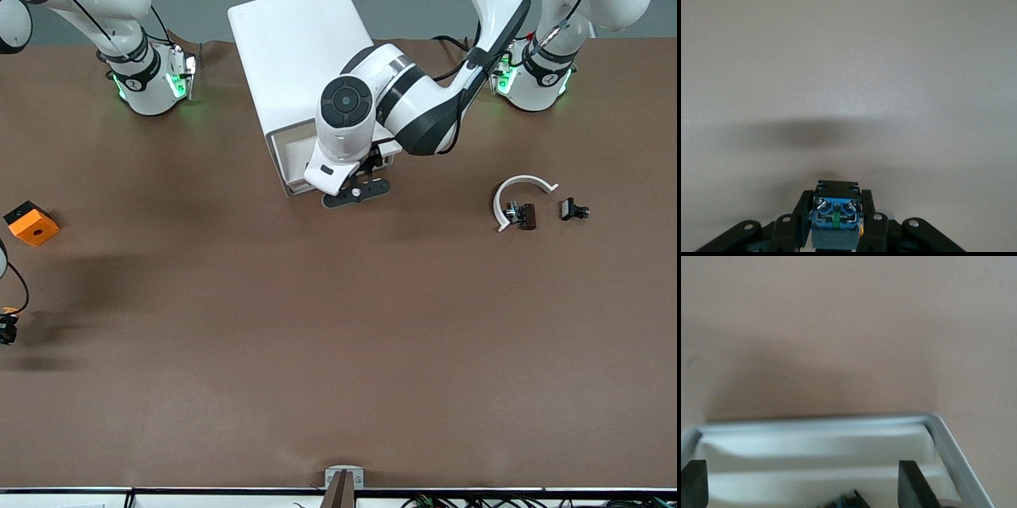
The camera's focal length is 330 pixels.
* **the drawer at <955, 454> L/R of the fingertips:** Right
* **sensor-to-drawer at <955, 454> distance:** 296 mm
